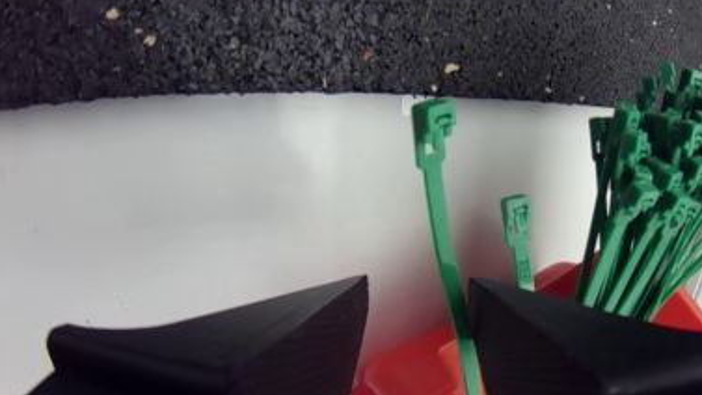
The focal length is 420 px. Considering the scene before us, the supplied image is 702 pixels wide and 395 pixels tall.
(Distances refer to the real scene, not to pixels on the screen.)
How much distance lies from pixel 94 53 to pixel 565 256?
258mm

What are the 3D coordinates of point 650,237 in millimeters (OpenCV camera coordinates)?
(90, 14, 105)

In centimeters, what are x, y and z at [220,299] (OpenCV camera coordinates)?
(-4.7, 3.5, 14.2)

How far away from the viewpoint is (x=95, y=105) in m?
0.103

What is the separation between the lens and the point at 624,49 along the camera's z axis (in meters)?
0.185

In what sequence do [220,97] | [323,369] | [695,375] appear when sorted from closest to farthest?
[695,375]
[323,369]
[220,97]

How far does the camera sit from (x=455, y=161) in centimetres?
17.0

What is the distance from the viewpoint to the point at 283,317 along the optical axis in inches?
2.59

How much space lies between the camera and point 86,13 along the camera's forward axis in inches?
3.34

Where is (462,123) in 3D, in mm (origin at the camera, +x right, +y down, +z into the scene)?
(45, -30, 164)

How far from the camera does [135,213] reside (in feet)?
0.388

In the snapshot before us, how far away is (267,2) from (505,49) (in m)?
0.093

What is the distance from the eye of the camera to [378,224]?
0.162 metres

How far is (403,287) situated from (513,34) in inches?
4.54

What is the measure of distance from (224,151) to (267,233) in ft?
0.106

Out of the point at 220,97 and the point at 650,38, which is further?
the point at 650,38

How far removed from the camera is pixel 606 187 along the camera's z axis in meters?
0.109

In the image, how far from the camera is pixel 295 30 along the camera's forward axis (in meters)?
0.112

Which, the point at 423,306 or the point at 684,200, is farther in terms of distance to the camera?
the point at 423,306

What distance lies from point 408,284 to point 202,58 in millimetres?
125

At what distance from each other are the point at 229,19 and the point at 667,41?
269 millimetres

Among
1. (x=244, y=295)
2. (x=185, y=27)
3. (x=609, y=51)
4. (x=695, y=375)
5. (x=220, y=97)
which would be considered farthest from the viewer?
(x=609, y=51)

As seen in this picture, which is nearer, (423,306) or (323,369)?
(323,369)
